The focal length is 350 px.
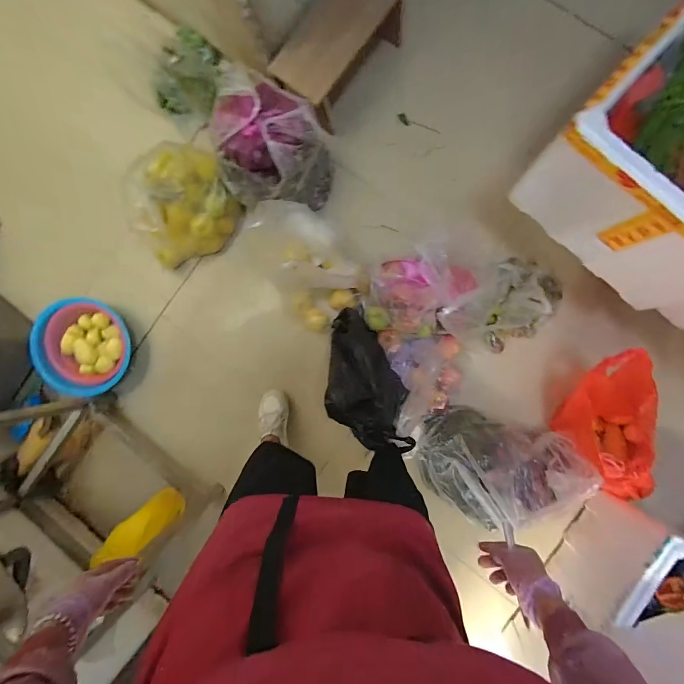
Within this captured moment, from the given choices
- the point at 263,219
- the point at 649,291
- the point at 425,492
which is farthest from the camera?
the point at 263,219

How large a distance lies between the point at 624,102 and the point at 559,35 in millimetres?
625

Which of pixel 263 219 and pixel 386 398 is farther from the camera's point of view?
pixel 263 219

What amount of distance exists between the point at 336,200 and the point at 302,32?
1.655ft

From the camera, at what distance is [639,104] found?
72.3 cm

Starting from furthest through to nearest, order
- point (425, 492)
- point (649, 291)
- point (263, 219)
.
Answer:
point (263, 219) → point (425, 492) → point (649, 291)

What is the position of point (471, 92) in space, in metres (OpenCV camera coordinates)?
(0.450, -0.871, 1.228)

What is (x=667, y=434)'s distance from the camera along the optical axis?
1.230 metres

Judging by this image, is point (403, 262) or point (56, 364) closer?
point (403, 262)

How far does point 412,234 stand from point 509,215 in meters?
0.331

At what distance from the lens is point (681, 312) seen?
85.8 cm

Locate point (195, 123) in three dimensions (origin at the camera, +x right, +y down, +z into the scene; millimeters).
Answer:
(-467, -696, 1123)

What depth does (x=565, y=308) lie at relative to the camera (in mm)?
1152

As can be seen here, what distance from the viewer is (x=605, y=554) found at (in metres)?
0.980

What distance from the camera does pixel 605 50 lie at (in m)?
1.072

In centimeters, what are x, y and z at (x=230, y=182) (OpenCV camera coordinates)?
(-34.9, -50.1, 110.7)

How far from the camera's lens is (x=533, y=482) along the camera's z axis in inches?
40.77

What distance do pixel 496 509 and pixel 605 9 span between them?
147.7 centimetres

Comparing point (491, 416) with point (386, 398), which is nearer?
point (386, 398)

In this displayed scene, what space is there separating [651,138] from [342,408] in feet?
2.997

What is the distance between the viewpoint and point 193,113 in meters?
1.107

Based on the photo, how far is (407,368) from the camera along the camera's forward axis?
105.0cm

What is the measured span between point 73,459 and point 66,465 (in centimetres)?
2.6
